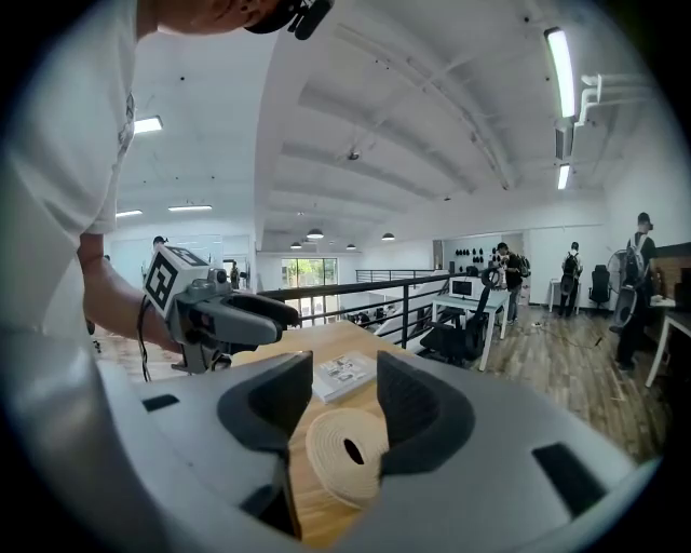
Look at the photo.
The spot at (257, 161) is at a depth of 46.4 inches.
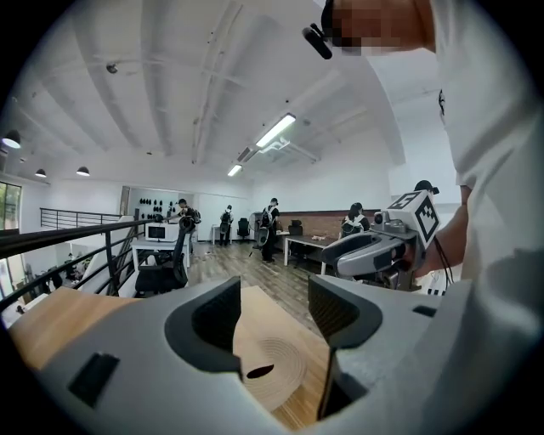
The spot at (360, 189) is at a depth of 89.9 inches.
